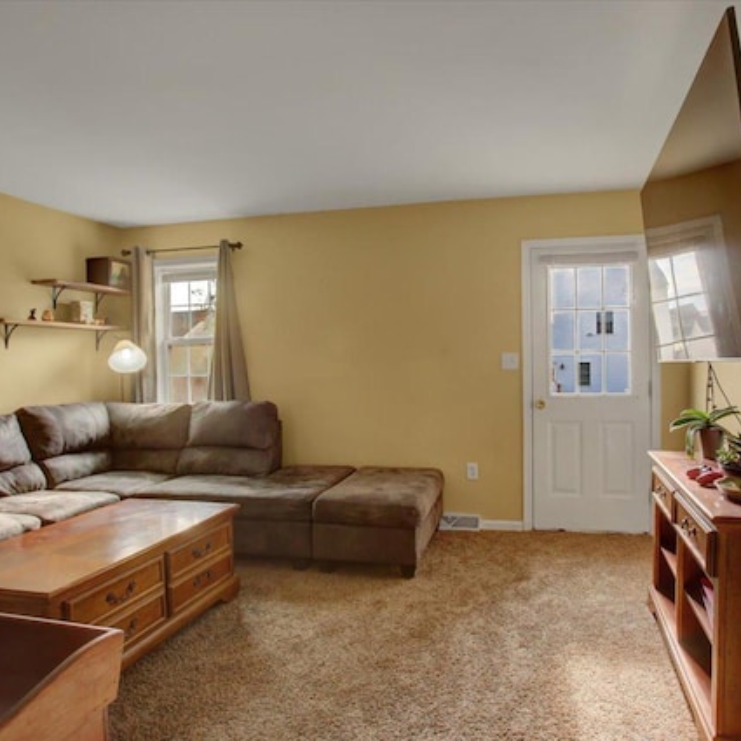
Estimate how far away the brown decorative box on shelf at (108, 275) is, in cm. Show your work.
Edge pixels: (85, 268), (130, 274)
Real size ~ 36.1 cm
Apparent size = sqrt((130 - 85)**2 + (274 - 268)**2) = 45 px
Focal length ~ 480 px
Depth = focal length * real size / apparent size = 480 * 36.1 / 45 = 385.1 cm
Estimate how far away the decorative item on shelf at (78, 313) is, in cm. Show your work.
Edge pixels: (56, 311), (94, 311)
Real size ~ 29.2 cm
Apparent size = 94 - 56 = 38 px
Depth = focal length * real size / apparent size = 480 * 29.2 / 38 = 368.8 cm
